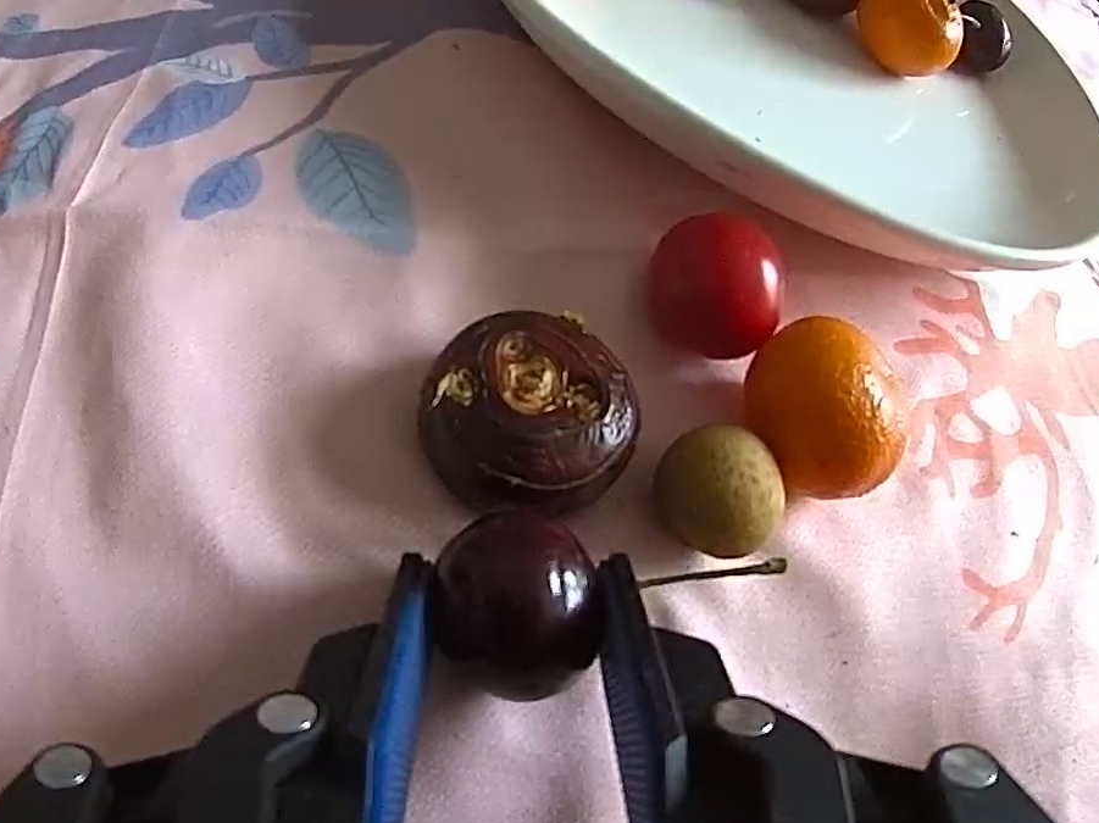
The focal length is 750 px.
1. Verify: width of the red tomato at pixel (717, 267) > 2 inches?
No
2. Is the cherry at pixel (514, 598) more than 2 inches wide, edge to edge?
No
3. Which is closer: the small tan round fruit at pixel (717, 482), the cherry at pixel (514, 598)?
The cherry
